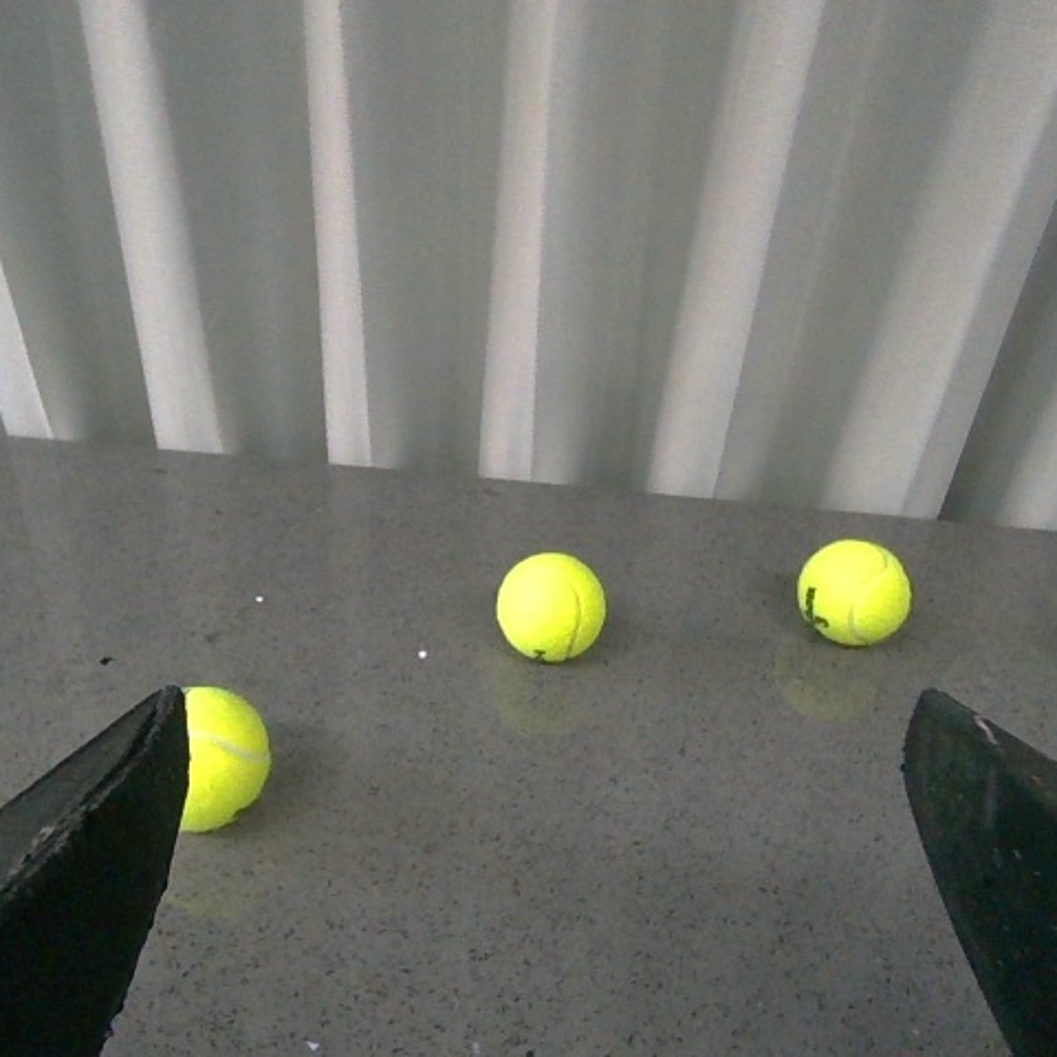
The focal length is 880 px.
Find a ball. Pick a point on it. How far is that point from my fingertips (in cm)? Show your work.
Where the fingertips would meet: at (536, 726), depth: about 10.2 cm
Ball: at (551, 606), depth: about 52.5 cm
Forward = object depth - fingertip depth = 52.5 - 10.2 = 42.3 cm
Right of the fingertips: about 4.6 cm
Down from the fingertips: about 1.8 cm
Distance = sqrt(forward^2 + right^2 + down^2) = sqrt(42.3^2 + 4.6^2 + 1.8^2) = 42.6 cm
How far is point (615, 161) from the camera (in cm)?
63.3
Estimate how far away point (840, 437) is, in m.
0.72
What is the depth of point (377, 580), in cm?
62.4
